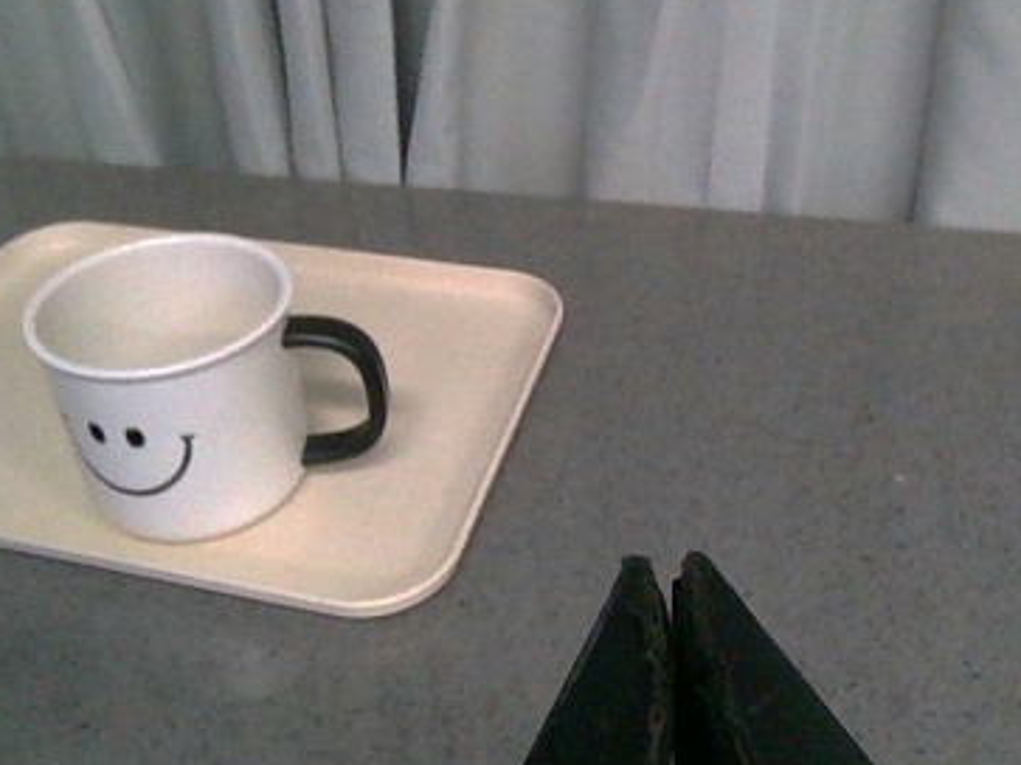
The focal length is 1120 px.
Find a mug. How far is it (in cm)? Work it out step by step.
Location: (167, 336)
Opposite edges: (158, 237), (270, 510)
Span in the image = sqrt((270 - 158)^2 + (510 - 237)^2) = 295 px
Actual span: about 11.7 cm
Distance = focal length * actual span / span in the image = 1120 * 11.7 / 295 = 44.4 cm
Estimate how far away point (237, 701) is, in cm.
36.9
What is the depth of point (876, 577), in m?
0.412
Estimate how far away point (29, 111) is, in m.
0.731
